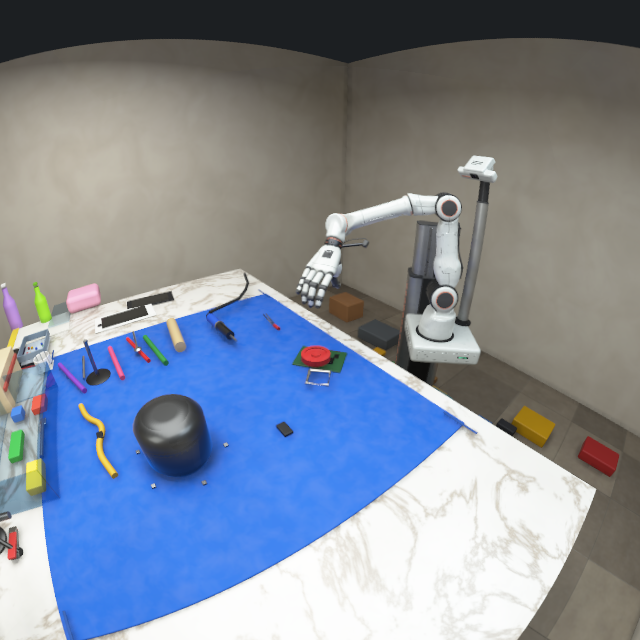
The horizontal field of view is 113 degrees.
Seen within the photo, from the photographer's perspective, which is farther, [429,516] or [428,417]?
[428,417]

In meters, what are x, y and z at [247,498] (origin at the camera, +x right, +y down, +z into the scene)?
(-0.170, 0.419, 0.668)

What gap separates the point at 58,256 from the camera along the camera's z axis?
1.977m

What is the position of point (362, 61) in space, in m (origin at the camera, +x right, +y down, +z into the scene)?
(0.451, -2.746, 2.649)

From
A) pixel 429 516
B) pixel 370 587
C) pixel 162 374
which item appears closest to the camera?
pixel 370 587

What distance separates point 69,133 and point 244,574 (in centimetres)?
286.3

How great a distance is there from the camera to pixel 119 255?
2.325 m

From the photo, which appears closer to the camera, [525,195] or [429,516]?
[429,516]

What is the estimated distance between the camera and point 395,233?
3132 millimetres

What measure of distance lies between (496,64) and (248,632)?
10.614 feet

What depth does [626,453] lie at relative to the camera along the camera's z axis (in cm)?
141.7

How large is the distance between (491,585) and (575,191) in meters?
2.347

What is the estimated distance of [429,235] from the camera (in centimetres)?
130.7

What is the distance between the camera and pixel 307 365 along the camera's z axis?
1.135 meters

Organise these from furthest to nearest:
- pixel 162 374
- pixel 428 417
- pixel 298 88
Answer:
pixel 298 88
pixel 162 374
pixel 428 417

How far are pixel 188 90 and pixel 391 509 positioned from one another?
304.4 cm

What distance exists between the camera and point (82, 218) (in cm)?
200.4

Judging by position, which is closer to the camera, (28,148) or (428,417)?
(428,417)

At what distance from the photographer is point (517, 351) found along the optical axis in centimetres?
237.4

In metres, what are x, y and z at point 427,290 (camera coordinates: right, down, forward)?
(0.439, -0.120, 1.268)

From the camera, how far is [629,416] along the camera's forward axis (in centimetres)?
158.2

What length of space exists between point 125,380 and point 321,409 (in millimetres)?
725

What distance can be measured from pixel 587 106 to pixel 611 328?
1569 mm
